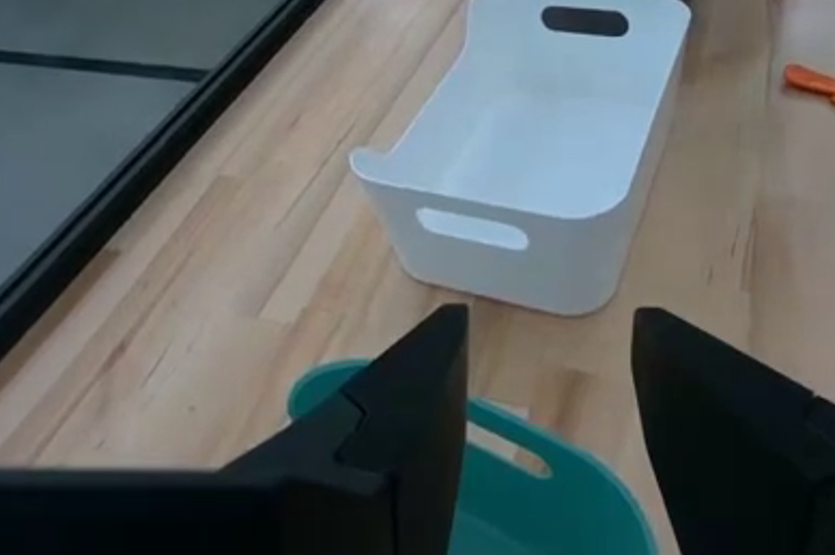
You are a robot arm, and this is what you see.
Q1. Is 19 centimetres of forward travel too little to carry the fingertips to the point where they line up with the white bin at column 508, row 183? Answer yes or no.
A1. yes

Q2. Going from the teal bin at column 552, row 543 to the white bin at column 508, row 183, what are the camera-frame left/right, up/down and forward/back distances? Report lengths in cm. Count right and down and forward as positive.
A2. -1.4, -14.7, 16.9

